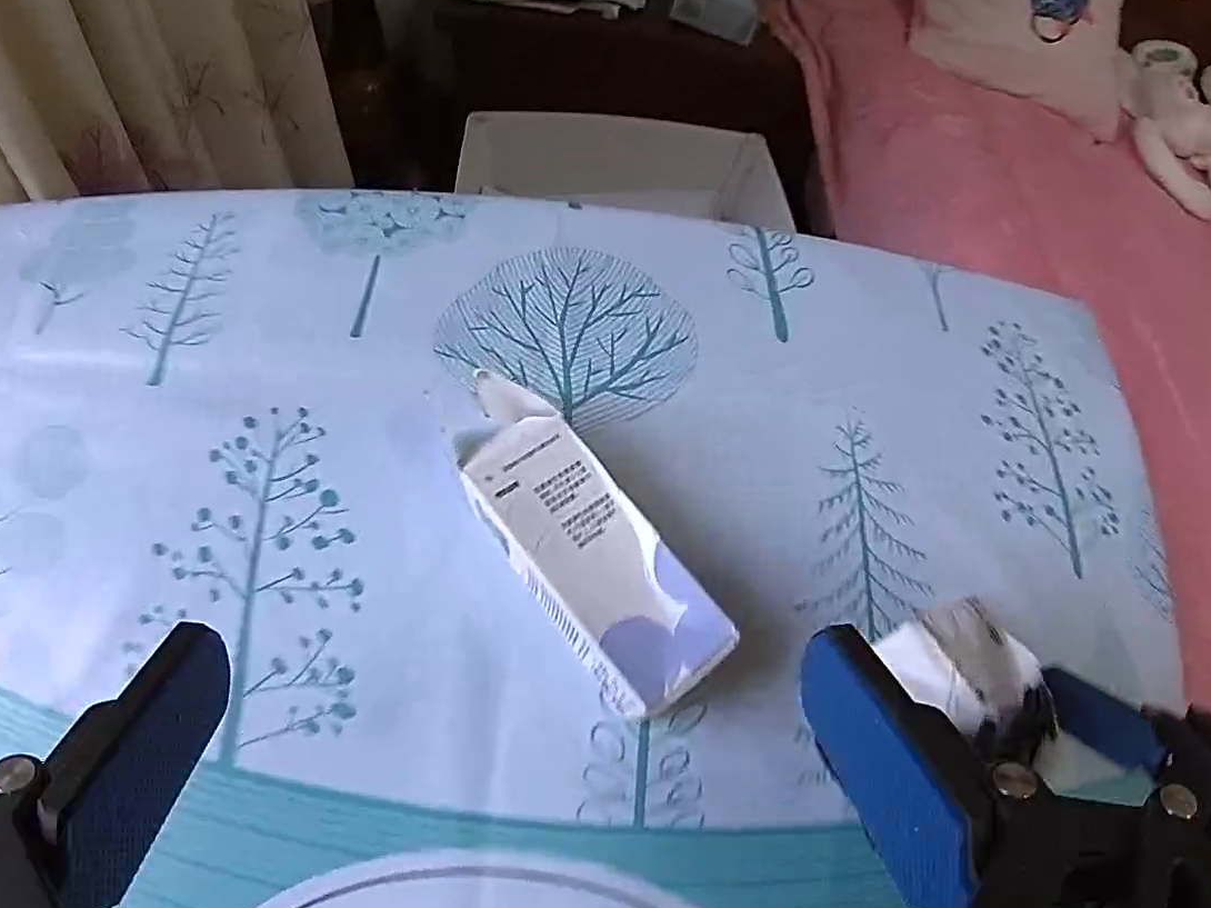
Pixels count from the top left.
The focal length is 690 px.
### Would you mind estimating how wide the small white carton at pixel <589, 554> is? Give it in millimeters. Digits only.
37

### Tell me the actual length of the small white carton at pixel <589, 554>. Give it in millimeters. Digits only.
92

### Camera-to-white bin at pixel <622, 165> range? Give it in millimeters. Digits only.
657

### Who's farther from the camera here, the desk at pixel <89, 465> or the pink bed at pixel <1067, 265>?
pink bed

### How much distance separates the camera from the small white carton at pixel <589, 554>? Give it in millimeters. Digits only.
185

